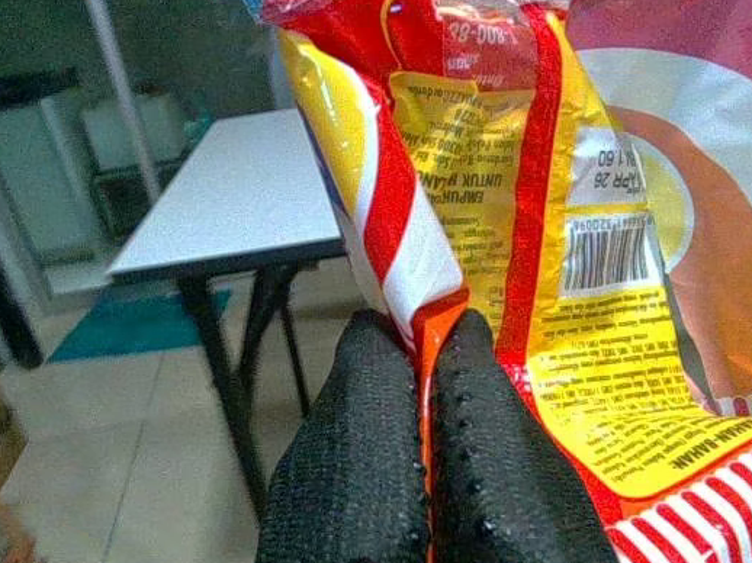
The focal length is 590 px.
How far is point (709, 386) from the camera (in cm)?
13.6
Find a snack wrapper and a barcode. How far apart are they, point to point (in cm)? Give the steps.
Snack wrapper: pixel (488, 185), depth ≈ 12.1 cm
Barcode: pixel (607, 254), depth ≈ 13.2 cm
Difference in the image plane ≈ 3.2 cm
Depth difference = 13.2 - 12.1 = 1.1 cm
Straight-line distance = √(difference in the image plane² + depth difference²) = √(3.2² + 1.1²) = 3.4 cm
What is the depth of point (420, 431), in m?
0.07
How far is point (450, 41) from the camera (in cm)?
10.1
